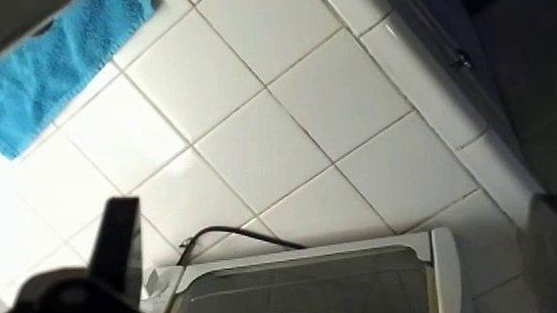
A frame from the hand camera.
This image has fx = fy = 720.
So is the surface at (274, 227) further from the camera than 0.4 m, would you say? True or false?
true

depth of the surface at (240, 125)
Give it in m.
around 0.783 m

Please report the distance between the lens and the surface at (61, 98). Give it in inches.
around 31.3 in

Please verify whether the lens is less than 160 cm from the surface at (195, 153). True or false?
true

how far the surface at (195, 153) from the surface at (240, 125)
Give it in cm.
around 6.6 cm

